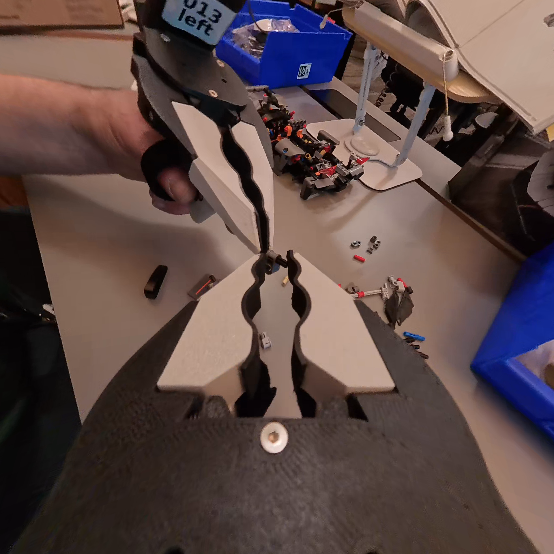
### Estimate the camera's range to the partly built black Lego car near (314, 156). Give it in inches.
15.3 inches

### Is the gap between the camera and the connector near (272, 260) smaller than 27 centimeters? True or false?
True

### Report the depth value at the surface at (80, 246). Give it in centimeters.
24.9 centimeters

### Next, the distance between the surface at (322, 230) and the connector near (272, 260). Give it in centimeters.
21.1 centimeters

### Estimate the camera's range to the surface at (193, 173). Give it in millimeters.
140 millimeters

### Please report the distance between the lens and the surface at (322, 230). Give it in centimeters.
33.6 centimeters

